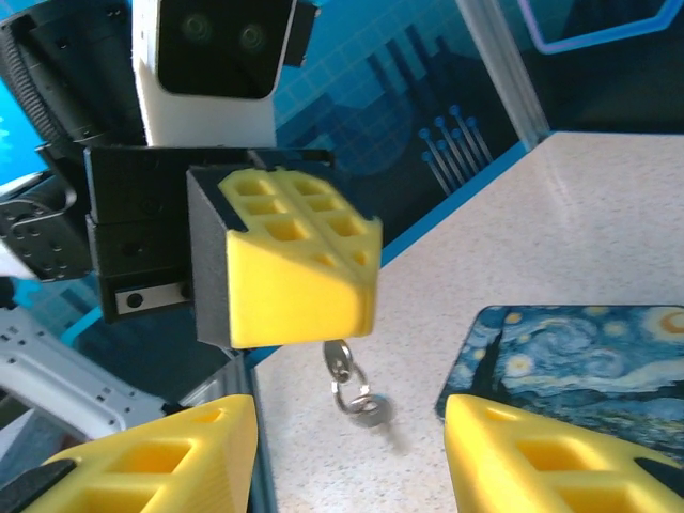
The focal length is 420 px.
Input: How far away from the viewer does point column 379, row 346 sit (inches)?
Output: It's roughly 23.2 in from the lens.
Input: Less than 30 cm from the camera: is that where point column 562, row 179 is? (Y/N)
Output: N
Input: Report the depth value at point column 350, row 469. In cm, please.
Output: Approximately 45.6 cm.
